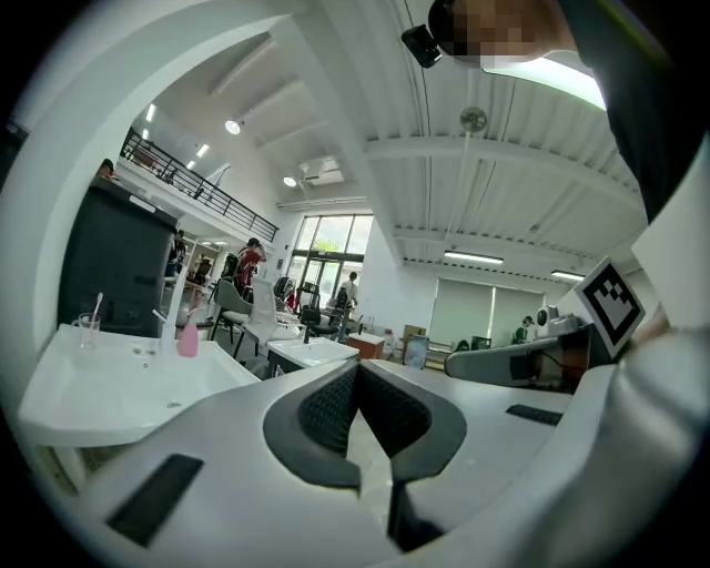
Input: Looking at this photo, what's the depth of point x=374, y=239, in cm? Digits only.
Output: 573.2
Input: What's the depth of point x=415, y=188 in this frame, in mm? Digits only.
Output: 2143
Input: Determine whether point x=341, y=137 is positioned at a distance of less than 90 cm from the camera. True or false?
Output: False
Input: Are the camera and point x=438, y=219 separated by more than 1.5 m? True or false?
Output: True
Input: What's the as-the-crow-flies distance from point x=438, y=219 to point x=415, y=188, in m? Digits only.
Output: 0.872
